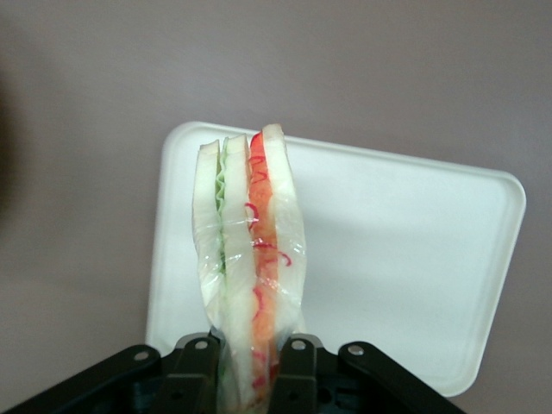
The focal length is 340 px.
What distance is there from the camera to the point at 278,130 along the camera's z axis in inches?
7.35

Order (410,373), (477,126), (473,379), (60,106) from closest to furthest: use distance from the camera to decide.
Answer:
(410,373)
(60,106)
(477,126)
(473,379)

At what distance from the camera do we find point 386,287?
14.73 inches

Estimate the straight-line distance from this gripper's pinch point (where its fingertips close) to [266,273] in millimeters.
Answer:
38

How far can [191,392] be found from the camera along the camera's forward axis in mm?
88

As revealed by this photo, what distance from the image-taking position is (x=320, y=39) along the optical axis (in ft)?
1.068

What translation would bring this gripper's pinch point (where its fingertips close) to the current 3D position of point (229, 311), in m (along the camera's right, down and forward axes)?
(-0.007, -0.013, -0.033)

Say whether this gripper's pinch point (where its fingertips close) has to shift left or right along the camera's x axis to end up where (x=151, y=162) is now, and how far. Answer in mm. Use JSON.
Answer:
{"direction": "left", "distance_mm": 116}

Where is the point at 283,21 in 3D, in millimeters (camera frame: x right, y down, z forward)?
(5, -183, 321)

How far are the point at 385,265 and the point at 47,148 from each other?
1.211ft

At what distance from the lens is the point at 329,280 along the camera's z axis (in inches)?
14.49

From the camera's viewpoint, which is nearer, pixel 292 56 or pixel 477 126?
pixel 292 56

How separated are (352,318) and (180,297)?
192 mm

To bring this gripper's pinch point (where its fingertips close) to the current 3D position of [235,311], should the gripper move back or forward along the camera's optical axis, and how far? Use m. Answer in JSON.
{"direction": "back", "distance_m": 0.034}

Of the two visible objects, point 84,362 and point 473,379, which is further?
point 473,379

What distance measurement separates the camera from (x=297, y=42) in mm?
325

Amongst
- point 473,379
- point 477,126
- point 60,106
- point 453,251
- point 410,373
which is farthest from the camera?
point 473,379

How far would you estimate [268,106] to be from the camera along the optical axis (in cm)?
33.4

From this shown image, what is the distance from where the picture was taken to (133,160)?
33.5cm

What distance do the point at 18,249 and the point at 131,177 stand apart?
0.141 metres

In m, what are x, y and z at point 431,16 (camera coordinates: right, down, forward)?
(0.151, -0.192, 0.328)

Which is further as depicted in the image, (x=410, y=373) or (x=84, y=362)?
(x=84, y=362)

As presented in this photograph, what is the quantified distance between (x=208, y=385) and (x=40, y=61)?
354 millimetres

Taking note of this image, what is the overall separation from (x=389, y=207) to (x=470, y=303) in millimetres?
153

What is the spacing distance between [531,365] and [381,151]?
325 mm

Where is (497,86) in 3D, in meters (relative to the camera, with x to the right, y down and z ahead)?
(0.226, -0.129, 0.343)

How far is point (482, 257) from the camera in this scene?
0.375 metres
